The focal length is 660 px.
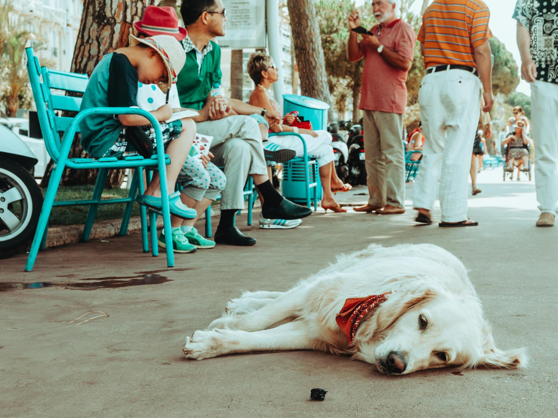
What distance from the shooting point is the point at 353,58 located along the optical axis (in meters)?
8.45

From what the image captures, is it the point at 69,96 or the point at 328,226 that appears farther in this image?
the point at 328,226

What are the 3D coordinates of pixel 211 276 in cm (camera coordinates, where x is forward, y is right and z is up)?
(416, -43, -43)

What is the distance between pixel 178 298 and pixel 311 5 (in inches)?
496

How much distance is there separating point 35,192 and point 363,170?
34.4ft

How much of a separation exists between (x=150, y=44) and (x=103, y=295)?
1.82 meters

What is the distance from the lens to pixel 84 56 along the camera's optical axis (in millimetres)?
7821

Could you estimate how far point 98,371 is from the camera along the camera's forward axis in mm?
2345

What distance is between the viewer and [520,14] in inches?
269

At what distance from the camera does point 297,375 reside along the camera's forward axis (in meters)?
2.35

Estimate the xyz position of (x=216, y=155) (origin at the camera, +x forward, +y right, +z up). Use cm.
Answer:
(575, -55, 47)

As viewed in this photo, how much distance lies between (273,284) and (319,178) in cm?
563

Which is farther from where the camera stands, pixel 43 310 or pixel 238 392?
pixel 43 310

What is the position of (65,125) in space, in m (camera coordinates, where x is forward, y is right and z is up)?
(4.93, -1.60, 0.63)

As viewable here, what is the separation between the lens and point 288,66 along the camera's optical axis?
71935mm

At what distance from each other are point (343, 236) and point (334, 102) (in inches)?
1325

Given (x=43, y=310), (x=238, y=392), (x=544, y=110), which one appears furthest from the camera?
(x=544, y=110)

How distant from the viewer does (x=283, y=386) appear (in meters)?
2.22

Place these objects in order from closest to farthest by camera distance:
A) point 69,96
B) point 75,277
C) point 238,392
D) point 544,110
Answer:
1. point 238,392
2. point 75,277
3. point 69,96
4. point 544,110

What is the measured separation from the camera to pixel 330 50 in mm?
31089

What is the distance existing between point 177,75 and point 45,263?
66.6 inches

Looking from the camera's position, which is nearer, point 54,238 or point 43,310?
point 43,310

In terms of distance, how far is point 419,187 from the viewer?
7.09 metres
